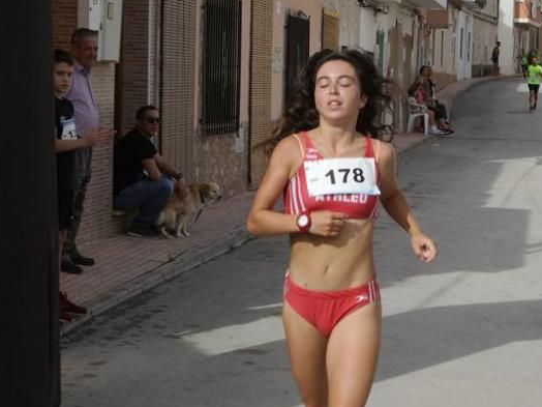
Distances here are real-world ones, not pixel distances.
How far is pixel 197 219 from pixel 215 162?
8.80 feet

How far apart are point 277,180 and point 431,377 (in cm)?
314

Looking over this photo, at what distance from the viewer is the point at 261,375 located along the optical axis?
24.4 feet

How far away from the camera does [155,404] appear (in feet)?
22.0

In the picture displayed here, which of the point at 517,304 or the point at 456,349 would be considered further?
the point at 517,304

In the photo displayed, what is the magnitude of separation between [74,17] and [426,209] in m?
6.56

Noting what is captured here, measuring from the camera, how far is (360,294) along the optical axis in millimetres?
4442

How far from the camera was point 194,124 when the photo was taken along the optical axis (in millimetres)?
15682

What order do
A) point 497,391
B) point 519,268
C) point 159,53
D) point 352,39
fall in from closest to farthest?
point 497,391, point 519,268, point 159,53, point 352,39

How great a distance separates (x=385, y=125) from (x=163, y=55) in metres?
9.23

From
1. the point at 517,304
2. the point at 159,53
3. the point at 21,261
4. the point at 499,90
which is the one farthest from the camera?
the point at 499,90

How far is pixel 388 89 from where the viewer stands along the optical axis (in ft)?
16.9

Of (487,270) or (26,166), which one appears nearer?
(26,166)

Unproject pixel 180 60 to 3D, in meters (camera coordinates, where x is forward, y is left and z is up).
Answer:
(14.80, 1.03, 1.62)

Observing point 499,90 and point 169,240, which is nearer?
point 169,240

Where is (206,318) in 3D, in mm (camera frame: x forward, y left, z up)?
(9236, 460, -818)

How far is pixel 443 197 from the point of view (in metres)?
18.3

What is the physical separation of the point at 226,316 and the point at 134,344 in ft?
3.97

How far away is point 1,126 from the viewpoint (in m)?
5.13

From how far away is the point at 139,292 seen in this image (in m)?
10.2

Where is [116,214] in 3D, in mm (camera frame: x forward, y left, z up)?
(12968, 1541, -114)

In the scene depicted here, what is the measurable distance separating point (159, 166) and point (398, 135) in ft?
62.4

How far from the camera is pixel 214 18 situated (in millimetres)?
16358
